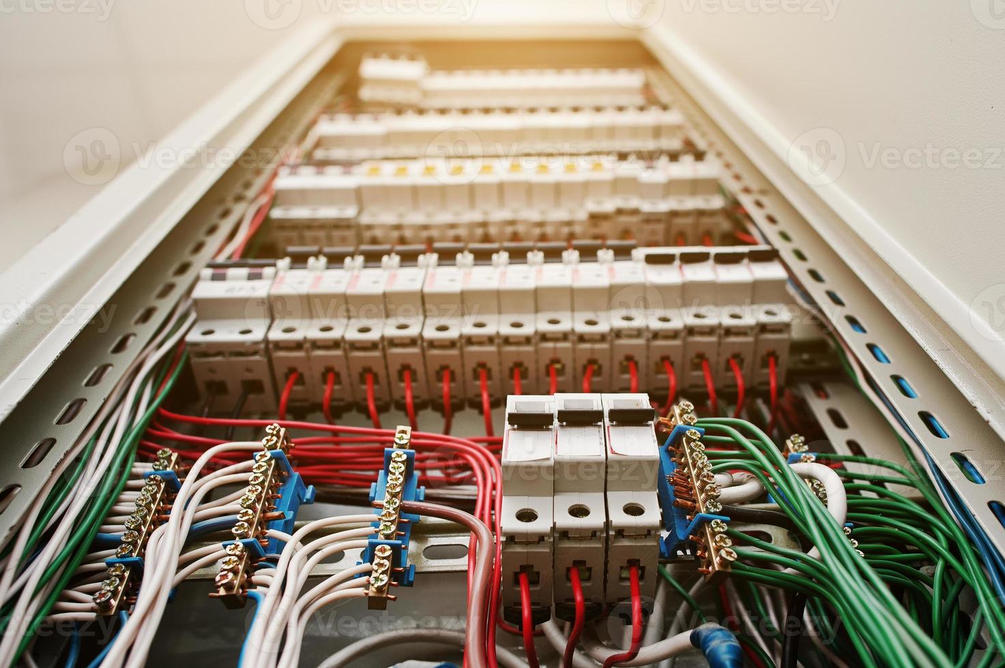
Measured from the camera, the farther of the blue terminal block at (407,495) and the row of circuit breakers at (488,322) is the row of circuit breakers.
The depth of the spot at (103,340) exceeds that of the spot at (988,163) by 83 millimetres.
The distance from the camera to the red wire at (773,392) is 360 millimetres.
In this image, the depth of the spot at (195,39) is roughly 516 millimetres.
The spot at (881,58) sits 314 millimetres from the camera.
A string stretched from the row of circuit breakers at (488,322) to the spot at (103,340) would measure 172 millimetres.
